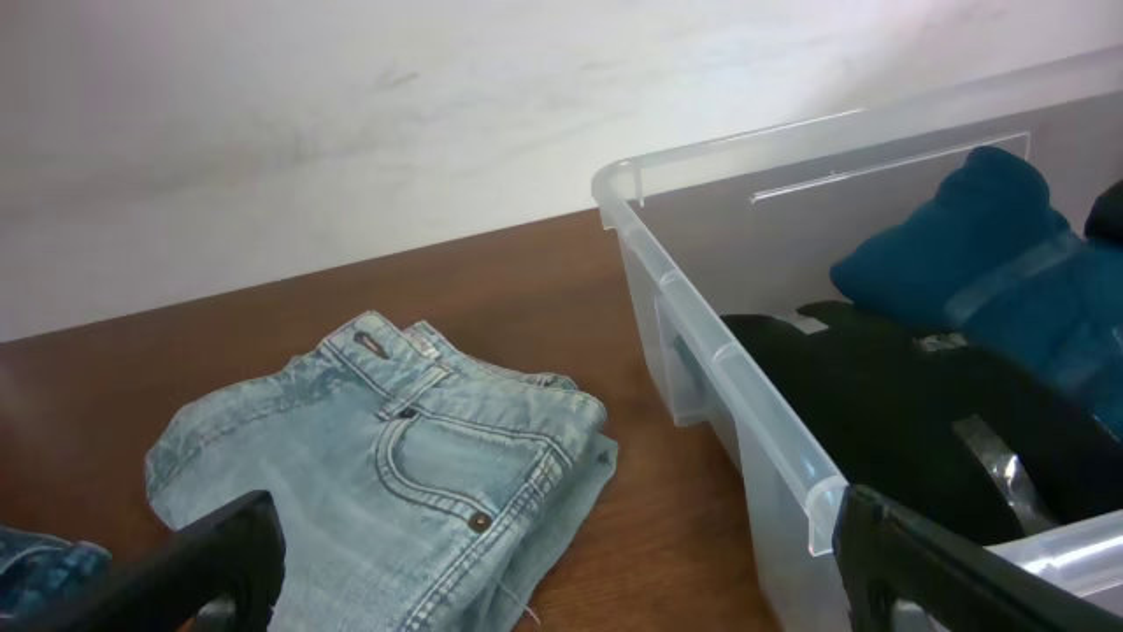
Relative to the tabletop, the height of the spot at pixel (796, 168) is 4.3 inches.
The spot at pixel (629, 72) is 5.2 inches above the tabletop.
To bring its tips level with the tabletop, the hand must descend 6.7 inches.
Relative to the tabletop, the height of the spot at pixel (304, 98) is 6.8 inches.
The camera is 9.8 inches above the tabletop.
